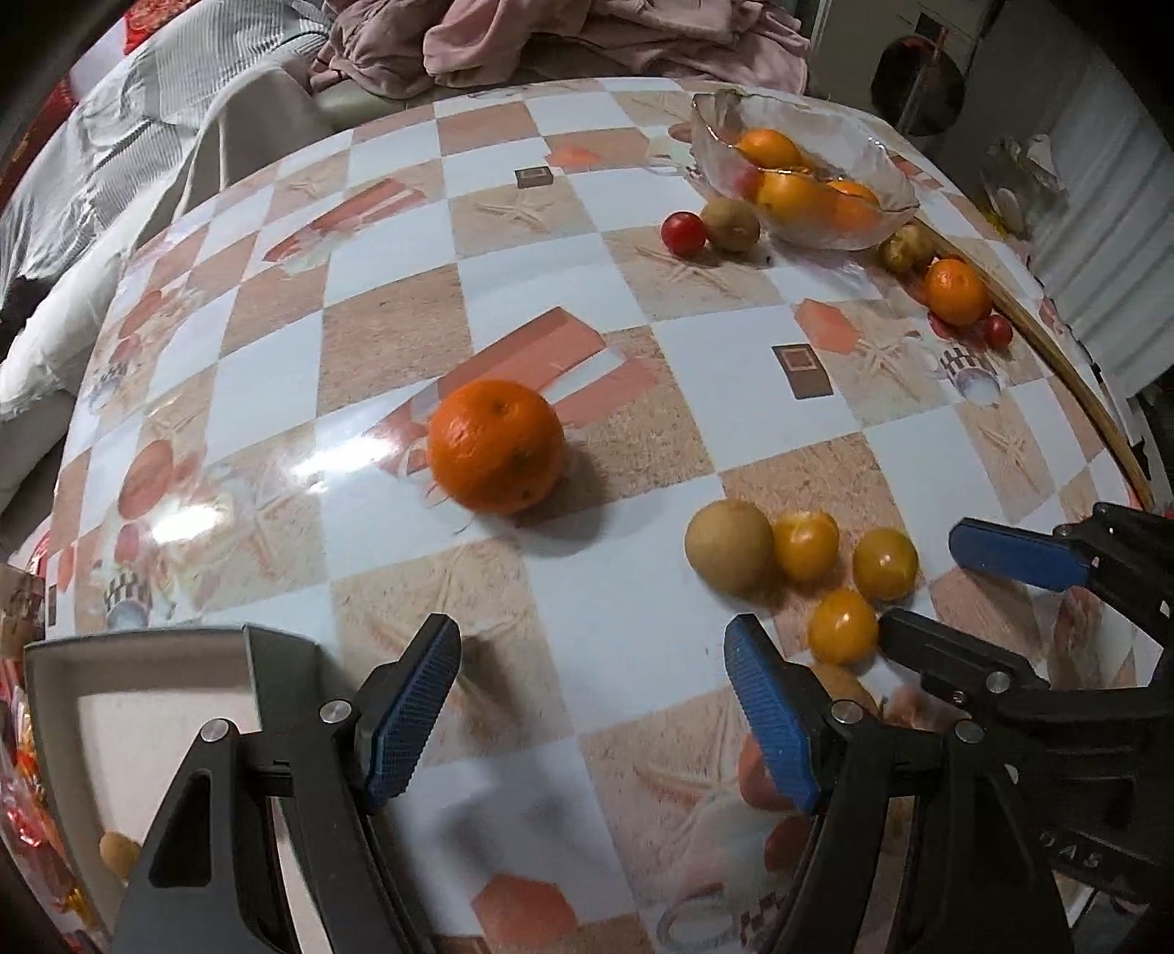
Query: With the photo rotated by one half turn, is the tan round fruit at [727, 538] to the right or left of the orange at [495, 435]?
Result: left
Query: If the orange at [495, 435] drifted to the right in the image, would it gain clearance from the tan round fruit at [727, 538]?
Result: no
